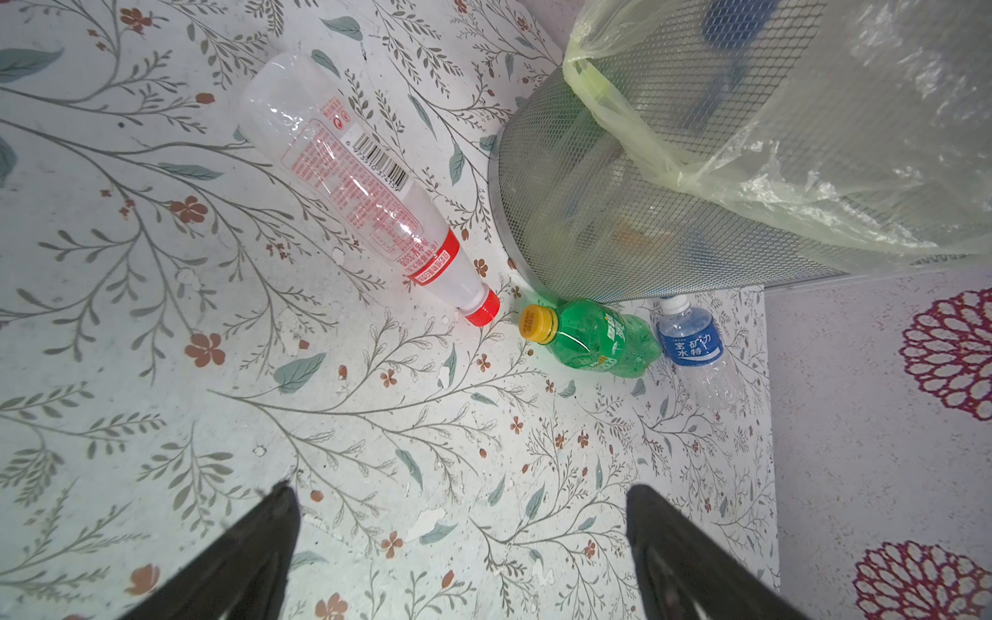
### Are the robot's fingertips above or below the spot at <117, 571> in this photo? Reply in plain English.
The robot's fingertips appear above the spot at <117, 571> in the photo.

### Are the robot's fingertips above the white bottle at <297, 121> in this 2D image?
No.

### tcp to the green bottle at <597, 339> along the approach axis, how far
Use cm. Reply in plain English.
Around 19.6 cm forward.

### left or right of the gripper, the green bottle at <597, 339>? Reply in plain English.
Right, I think.

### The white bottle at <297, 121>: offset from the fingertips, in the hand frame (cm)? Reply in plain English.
8.9 cm to the left, 8.7 cm up and 13.8 cm forward, gripper frame.

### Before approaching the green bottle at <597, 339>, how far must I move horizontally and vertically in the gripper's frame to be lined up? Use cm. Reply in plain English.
Aligning the claw with the green bottle at <597, 339> in the gripper's own frame takes 11.0 cm to the right and 7.2 cm down.

